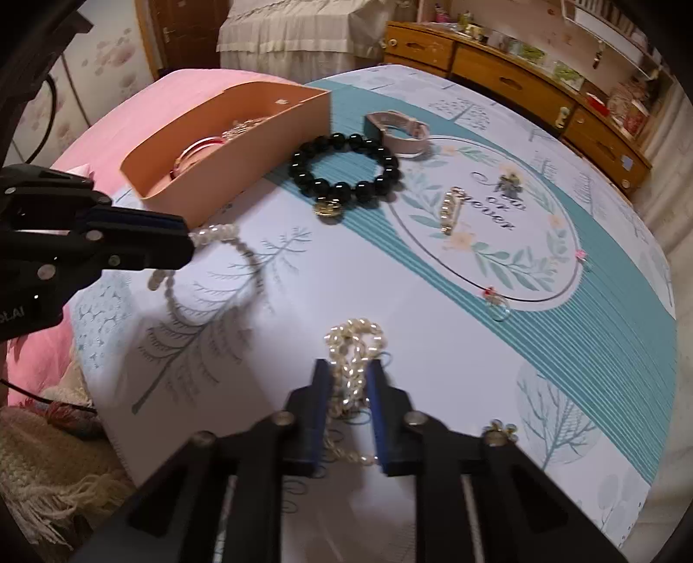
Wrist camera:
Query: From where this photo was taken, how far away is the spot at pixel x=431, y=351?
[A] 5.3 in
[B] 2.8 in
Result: A
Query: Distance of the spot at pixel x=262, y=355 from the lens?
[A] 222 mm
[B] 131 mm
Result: B
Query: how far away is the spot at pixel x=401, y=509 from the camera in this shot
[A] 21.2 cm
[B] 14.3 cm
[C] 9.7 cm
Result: C
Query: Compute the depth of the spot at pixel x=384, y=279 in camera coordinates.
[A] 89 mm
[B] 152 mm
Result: B
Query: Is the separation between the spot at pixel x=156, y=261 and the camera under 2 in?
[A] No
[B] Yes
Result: A
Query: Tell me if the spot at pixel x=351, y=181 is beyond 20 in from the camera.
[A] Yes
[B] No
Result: B
